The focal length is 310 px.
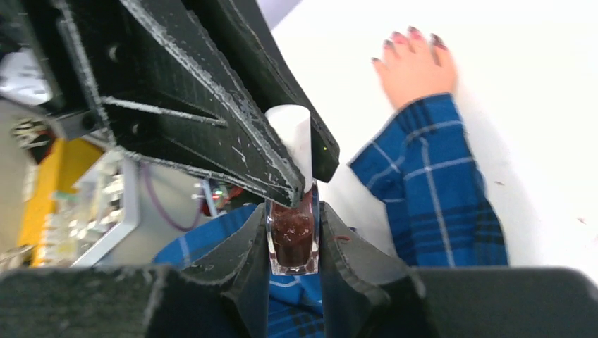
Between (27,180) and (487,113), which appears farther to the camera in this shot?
(27,180)

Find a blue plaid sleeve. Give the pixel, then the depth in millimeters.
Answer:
(434, 183), 295 millimeters

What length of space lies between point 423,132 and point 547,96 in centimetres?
13.5

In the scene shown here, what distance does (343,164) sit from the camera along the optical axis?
1.374 ft

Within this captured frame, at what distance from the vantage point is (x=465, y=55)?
0.384m

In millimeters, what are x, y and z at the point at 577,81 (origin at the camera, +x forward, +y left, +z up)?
(305, -281, 91)

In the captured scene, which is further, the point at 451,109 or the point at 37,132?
the point at 37,132

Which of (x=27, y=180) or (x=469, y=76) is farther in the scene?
(x=27, y=180)

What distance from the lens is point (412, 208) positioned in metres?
0.300

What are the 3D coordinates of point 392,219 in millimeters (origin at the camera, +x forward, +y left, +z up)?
(343, -105, -54)

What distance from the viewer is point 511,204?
294 mm

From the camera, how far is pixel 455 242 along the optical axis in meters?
0.270

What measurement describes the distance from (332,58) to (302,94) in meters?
0.440

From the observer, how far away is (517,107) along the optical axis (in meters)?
0.326

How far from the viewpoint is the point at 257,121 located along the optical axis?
0.317ft

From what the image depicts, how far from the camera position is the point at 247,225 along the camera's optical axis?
10.8 centimetres

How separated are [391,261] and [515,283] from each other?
4.6 centimetres

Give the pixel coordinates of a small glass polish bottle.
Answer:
(293,243)

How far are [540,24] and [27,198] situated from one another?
3126mm
